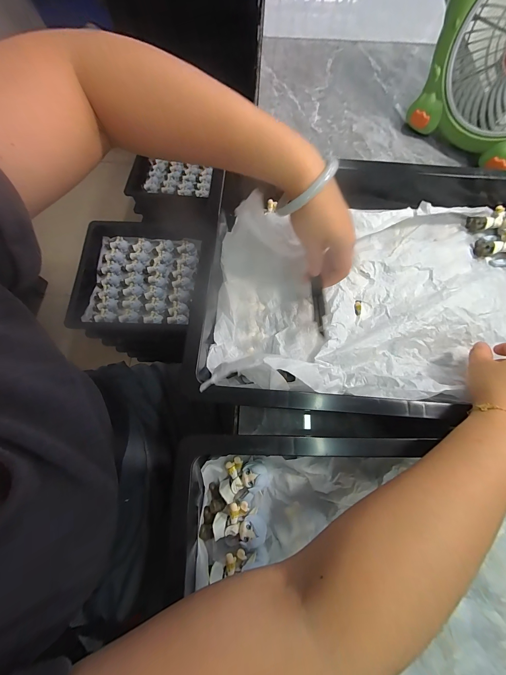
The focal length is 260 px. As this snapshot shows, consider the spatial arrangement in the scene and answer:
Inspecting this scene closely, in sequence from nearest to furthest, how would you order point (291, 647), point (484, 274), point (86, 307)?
point (291, 647) → point (484, 274) → point (86, 307)

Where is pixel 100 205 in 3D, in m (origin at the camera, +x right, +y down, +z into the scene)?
(-0.803, -0.693, 1.377)

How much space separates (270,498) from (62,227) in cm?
161.3

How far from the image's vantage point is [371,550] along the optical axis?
155 millimetres

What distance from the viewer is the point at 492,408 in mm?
212

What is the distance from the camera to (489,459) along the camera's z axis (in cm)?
18.3

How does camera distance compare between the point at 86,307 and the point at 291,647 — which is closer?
the point at 291,647

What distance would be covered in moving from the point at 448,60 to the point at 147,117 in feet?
1.50

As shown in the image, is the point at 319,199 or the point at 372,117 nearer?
the point at 319,199

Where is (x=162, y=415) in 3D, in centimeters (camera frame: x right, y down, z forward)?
(-15.6, 13.5, 45.2)

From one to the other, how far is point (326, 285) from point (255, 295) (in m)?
0.09

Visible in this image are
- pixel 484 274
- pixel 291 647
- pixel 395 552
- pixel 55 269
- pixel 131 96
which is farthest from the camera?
pixel 55 269

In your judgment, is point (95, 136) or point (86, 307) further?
point (86, 307)

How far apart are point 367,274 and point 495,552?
1.055 ft

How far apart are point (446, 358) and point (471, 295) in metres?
0.08

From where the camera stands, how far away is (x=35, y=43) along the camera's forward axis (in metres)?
0.19

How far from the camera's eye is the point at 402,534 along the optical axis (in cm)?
15.6

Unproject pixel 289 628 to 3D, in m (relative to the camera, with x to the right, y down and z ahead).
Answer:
(0.019, 0.150, 0.135)

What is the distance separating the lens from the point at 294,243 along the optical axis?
0.34m

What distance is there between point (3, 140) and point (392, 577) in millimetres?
352

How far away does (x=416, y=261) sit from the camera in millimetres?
343

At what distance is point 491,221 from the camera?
354 mm

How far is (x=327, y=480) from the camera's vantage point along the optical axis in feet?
0.90
